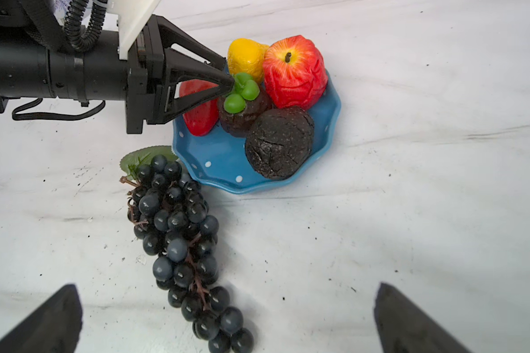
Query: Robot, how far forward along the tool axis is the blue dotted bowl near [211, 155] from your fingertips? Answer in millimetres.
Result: About 242mm along the axis.
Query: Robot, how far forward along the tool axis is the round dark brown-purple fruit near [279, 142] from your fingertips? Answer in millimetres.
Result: About 174mm along the axis.
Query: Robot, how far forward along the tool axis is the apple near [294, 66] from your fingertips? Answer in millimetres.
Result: About 235mm along the axis.
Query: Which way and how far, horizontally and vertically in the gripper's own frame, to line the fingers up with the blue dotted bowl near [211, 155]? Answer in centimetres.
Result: Shift 2.1cm to the left and 8.5cm down.
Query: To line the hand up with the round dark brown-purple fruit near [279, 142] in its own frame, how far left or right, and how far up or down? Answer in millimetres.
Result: It's 45mm to the right and 34mm down.
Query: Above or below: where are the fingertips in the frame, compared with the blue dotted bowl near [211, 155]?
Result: The fingertips appear below the blue dotted bowl near [211, 155] in the frame.
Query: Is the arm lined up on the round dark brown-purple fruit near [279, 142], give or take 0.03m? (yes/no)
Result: no
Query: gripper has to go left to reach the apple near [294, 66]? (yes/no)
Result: no
